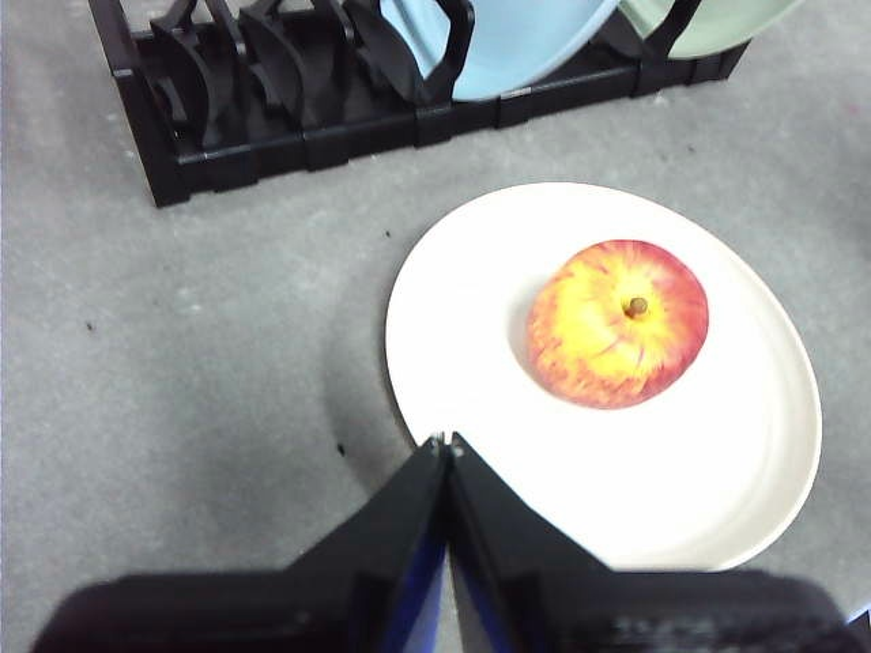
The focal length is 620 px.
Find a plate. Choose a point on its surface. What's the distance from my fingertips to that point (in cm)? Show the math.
Where the fingertips would meet: pixel (450, 475), depth ≈ 12.3 cm
Plate: pixel (687, 479), depth ≈ 27.2 cm
Ahead = object depth − fingertip depth = 27.2 − 12.3 = 14.9 cm
Right of the fingertips ≈ 10.5 cm
Down from the fingertips ≈ 3.7 cm
Distance = √(ahead² + right² + down²) = √(14.9² + 10.5² + 3.7²) = 18.6 cm
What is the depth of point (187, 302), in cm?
28.9
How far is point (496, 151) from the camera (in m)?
0.38
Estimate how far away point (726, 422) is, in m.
0.29
